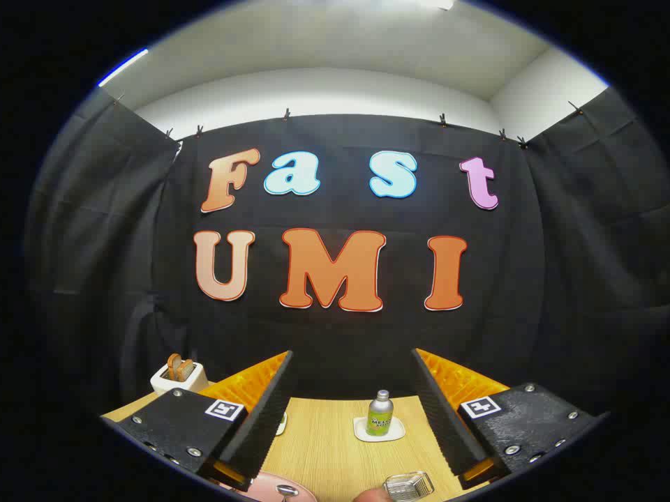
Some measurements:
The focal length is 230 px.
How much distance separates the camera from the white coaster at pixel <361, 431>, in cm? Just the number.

41.8

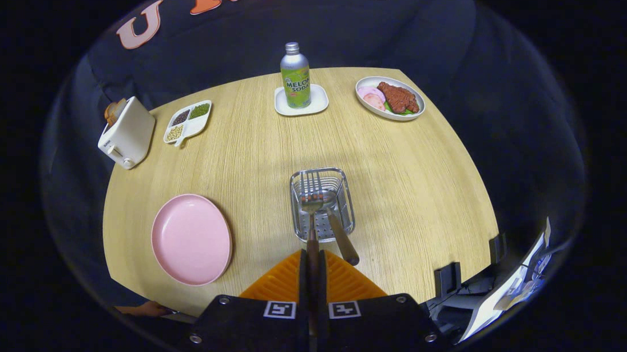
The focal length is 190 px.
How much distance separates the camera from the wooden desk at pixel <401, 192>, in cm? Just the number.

31.9

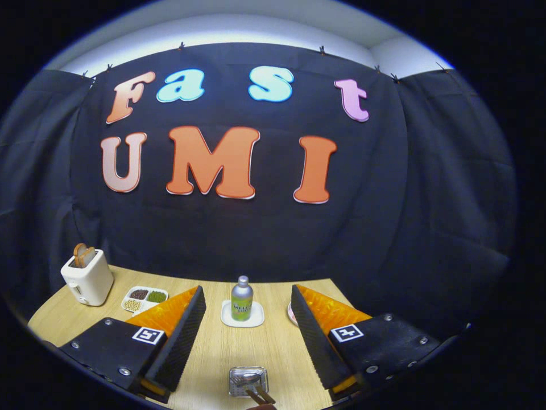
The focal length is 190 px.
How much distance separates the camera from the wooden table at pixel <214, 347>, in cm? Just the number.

32.9

